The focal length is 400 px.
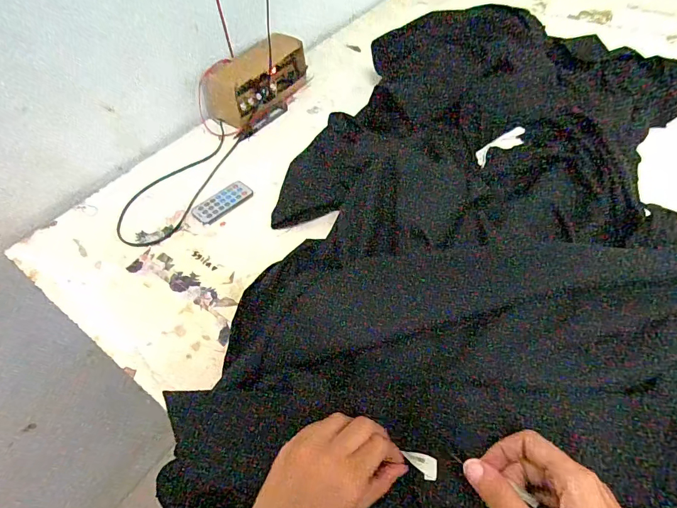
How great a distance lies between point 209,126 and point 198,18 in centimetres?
16.1

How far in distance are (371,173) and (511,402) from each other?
29.6cm

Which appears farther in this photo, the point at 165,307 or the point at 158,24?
the point at 158,24

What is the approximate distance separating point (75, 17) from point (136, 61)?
96 mm

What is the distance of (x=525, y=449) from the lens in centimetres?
28.9

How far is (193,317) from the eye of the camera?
0.452 m

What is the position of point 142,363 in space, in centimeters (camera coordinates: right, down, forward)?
(-21.0, 11.7, 42.2)

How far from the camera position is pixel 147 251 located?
51.5cm

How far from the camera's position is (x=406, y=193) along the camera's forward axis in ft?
1.566

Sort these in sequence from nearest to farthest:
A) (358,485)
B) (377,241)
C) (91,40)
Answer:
1. (358,485)
2. (377,241)
3. (91,40)

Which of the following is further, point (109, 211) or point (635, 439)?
point (109, 211)

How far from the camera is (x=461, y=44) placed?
2.057 ft

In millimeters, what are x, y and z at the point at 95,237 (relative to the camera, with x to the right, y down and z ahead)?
(-327, -22, 530)

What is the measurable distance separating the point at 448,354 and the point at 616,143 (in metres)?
0.310

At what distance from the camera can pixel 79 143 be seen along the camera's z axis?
0.544 m

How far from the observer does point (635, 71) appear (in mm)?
619

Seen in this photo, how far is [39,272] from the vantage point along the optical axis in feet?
1.602

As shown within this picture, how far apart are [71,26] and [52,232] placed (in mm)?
263

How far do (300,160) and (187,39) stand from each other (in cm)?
28.0

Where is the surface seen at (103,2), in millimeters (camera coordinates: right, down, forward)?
(-303, -323, 506)

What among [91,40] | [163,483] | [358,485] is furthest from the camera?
[91,40]

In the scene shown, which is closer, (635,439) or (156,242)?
(635,439)

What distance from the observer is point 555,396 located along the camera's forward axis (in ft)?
1.139
